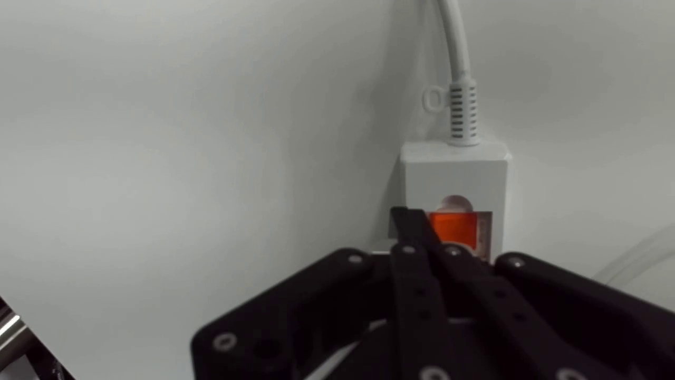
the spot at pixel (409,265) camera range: 12 cm
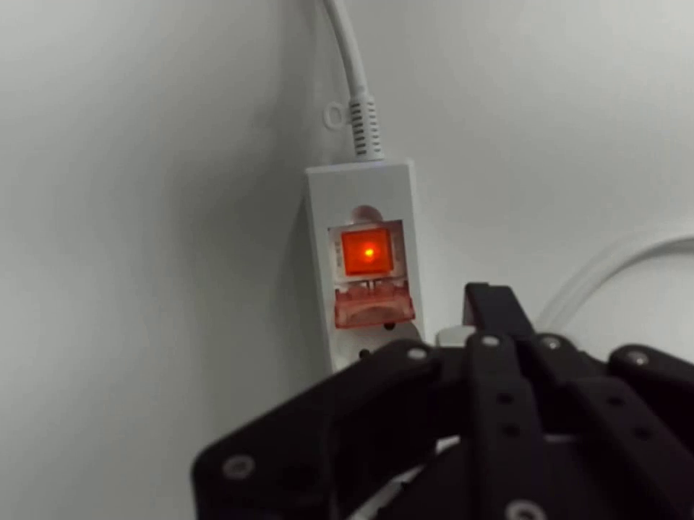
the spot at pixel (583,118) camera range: 26 cm
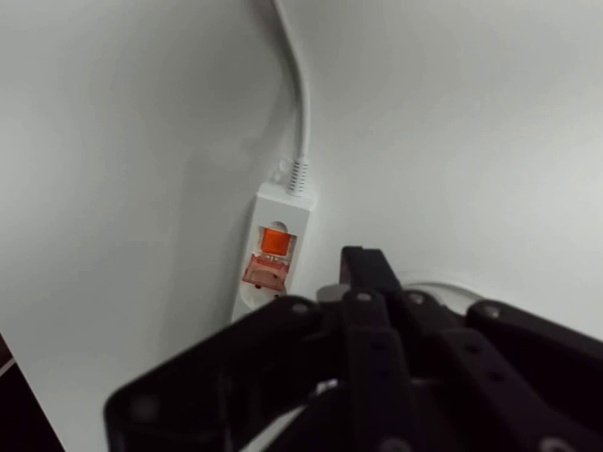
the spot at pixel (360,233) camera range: 40 cm
